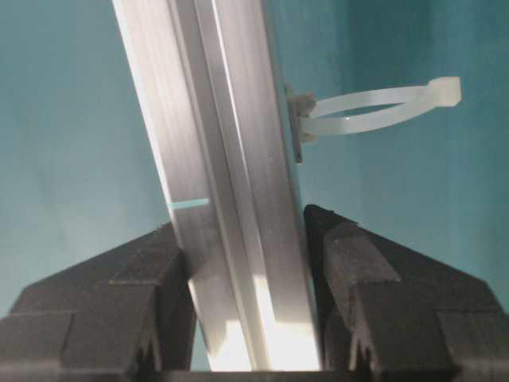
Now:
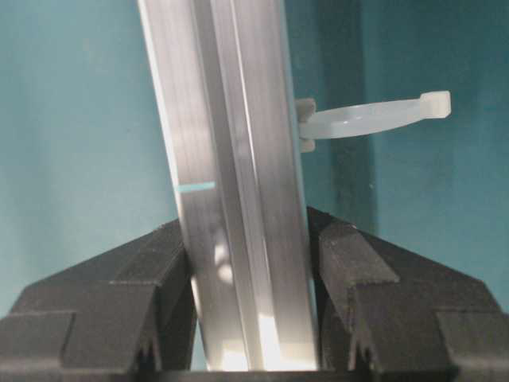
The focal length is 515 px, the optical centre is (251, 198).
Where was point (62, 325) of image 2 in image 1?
on the gripper
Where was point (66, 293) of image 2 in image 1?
on the gripper
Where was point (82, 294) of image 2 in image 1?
on the gripper
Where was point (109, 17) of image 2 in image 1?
out of view
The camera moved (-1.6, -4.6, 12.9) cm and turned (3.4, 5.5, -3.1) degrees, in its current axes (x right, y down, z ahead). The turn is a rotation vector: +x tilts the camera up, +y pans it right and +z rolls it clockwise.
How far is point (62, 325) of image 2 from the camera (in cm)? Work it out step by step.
Match in image 1: it moves with the camera, so can't triangulate
Estimated depth ≈ 7.6 cm
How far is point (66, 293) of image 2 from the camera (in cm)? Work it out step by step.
Match in image 1: it moves with the camera, so can't triangulate
Estimated depth ≈ 8.4 cm
